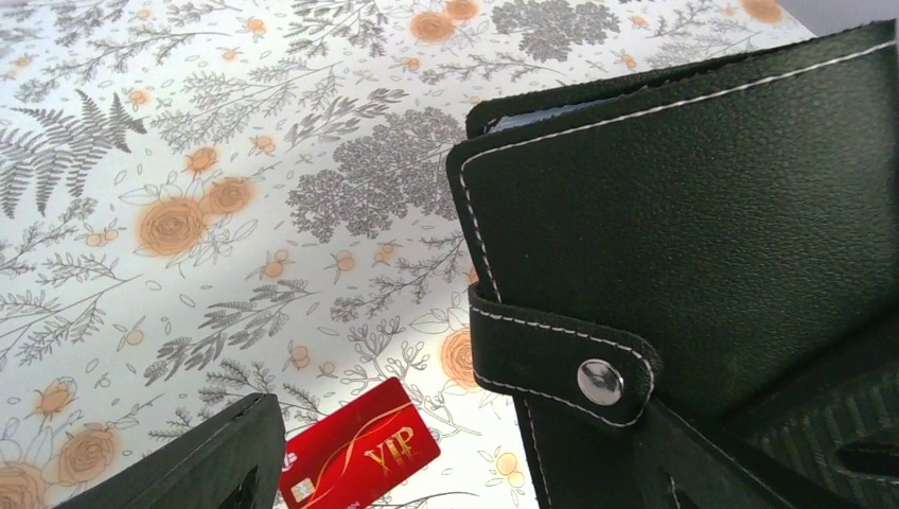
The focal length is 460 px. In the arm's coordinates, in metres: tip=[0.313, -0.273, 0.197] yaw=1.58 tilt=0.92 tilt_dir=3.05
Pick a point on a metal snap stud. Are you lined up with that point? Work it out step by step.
Metal snap stud: pixel (600, 382)
Spot straight below the gripper: (420, 463)
Error right in the image ≈ 0.026 m
Error up in the image ≈ 0.005 m
Image right, in the arm's axes = (cos(yaw), sin(yaw)) = (cos(1.58), sin(1.58)) = (-0.009, 1.000)
Image up, in the arm's axes = (-sin(yaw), cos(yaw)) = (-1.000, -0.009)
Move = error right · image right + error up · image up = 0.026 · (-0.009, 1.000) + 0.005 · (-1.000, -0.009) = (-0.005, 0.026) m
Goal = tip + move = (0.313, -0.273) + (-0.005, 0.026) = (0.308, -0.247) m
Length of the move = √((-0.005)² + 0.026²) = 0.026 m
Lined up (within 0.02 m)? 0.026 ≥ 0.02, so no
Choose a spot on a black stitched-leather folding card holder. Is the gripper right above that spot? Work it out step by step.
Black stitched-leather folding card holder: pixel (675, 195)
Spot straight below the gripper: (420, 463)
Error right in the image ≈ 0.032 m
Error up in the image ≈ 0.031 m
Image right, in the arm's axes = (cos(yaw), sin(yaw)) = (cos(1.58), sin(1.58)) = (-0.009, 1.000)
Image up, in the arm's axes = (-sin(yaw), cos(yaw)) = (-1.000, -0.009)
Move = error right · image right + error up · image up = 0.032 · (-0.009, 1.000) + 0.031 · (-1.000, -0.009) = (-0.031, 0.032) m
Goal = tip + move = (0.313, -0.273) + (-0.031, 0.032) = (0.282, -0.241) m
Length of the move = √((-0.031)² + 0.032²) = 0.045 m
Lined up (within 0.02 m)? 0.045 ≥ 0.02, so no
